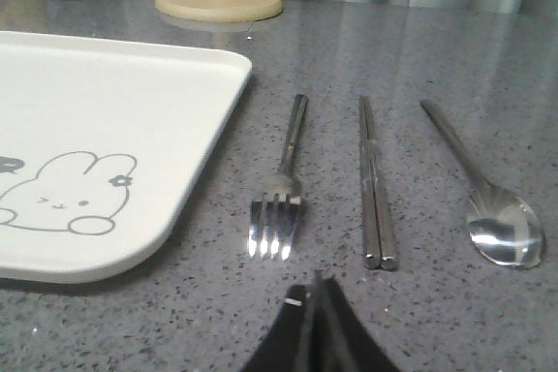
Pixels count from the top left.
- How far is the fingertip position from the thin shiny metal handle @ column 300, row 104? Don't use digits.
- Twenty-five centimetres
